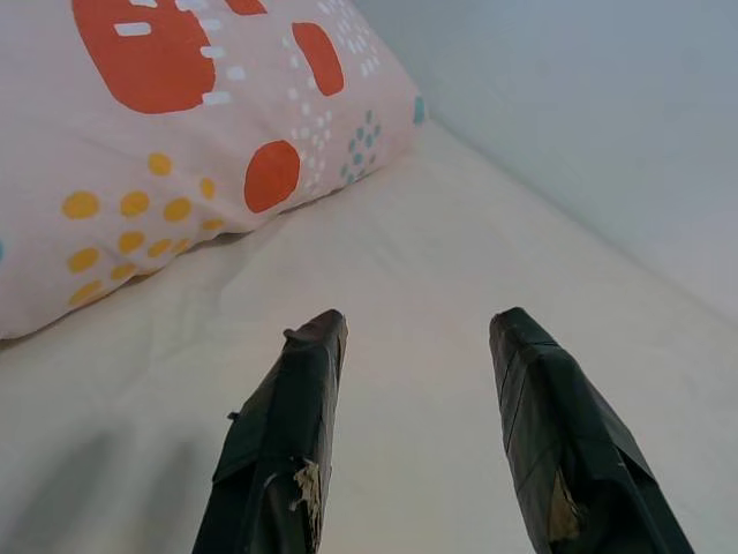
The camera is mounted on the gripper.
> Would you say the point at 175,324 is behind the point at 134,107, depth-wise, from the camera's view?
Yes.
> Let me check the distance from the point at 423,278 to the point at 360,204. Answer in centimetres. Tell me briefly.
10.0 centimetres
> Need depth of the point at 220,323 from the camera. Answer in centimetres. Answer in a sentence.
The camera is 27.4 centimetres from the point at 220,323.
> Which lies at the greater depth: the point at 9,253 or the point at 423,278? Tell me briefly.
Farther: the point at 423,278
